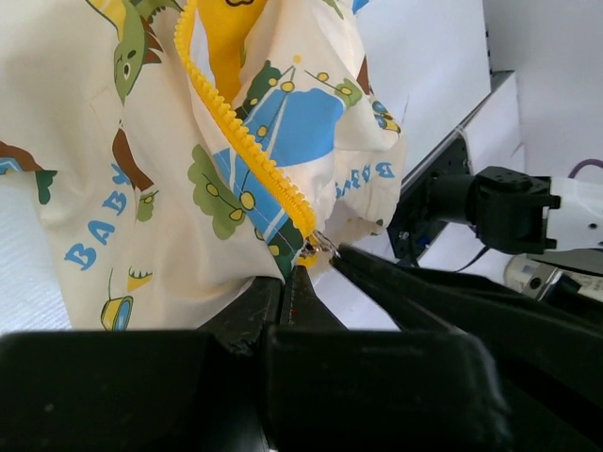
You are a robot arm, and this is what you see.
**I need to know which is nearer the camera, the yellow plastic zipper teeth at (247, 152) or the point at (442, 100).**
Going with the yellow plastic zipper teeth at (247, 152).

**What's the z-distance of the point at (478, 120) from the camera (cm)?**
The depth is 54.3 cm.

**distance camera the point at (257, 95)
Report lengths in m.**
It's 0.146 m away.

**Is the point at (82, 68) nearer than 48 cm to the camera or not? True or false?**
true

